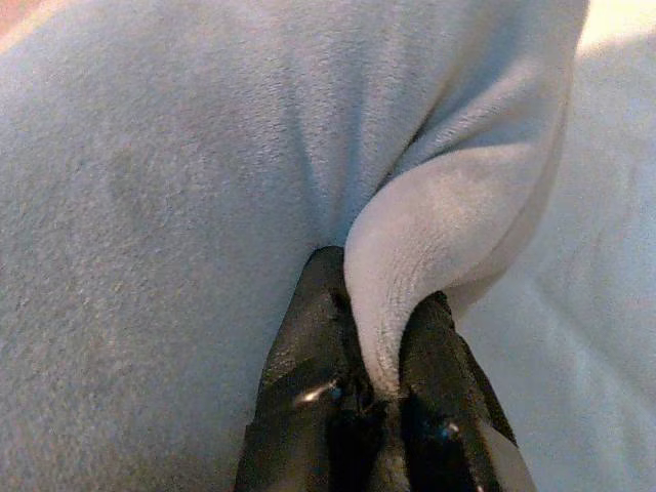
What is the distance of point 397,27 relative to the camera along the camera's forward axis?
0.280 feet

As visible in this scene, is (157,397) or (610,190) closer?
(157,397)

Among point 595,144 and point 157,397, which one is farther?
point 595,144

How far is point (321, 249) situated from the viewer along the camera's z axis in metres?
0.084

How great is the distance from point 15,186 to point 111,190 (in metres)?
0.013

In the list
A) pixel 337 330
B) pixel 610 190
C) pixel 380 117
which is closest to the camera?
pixel 337 330

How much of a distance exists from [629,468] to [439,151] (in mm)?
127

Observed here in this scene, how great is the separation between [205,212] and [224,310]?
0.018 metres

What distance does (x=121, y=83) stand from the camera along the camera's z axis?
0.076 metres

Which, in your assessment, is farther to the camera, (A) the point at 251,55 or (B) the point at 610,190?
(B) the point at 610,190

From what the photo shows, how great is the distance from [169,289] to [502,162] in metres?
0.075

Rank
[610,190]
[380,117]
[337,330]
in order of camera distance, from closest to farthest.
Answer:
1. [337,330]
2. [380,117]
3. [610,190]

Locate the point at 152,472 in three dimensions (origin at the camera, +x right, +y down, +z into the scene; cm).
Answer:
(-2.6, 3.4, 6.2)

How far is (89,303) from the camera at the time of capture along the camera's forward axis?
0.210ft

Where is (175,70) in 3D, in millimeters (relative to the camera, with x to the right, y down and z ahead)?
(-28, -32, 77)

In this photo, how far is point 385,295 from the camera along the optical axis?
66 mm

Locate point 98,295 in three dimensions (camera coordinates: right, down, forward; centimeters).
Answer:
(-3.5, 0.8, 6.5)

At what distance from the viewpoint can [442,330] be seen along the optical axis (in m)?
0.064

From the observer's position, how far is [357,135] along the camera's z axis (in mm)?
85

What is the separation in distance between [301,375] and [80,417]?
0.108 ft

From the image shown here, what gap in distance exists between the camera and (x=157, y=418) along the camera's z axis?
6.4 cm

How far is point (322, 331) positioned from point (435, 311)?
0.061 feet

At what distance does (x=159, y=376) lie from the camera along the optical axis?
0.066 meters
